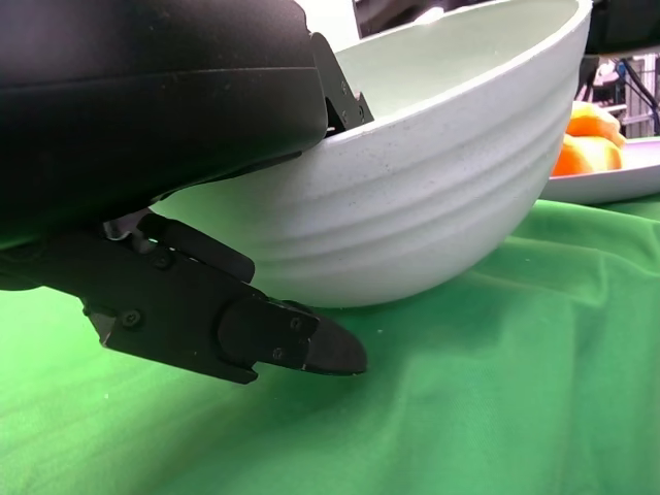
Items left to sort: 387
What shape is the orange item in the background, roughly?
Rounded
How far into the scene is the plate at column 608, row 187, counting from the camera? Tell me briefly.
It's about 26.3 cm away.
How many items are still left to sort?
There are 387 items left to sort.
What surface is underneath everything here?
The surface is covered with a green cloth.
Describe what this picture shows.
A black robotic gripper is holding the rim of a tilted white ridged bowl above a green cloth, with orange objects on a light-coloured dish in the background.
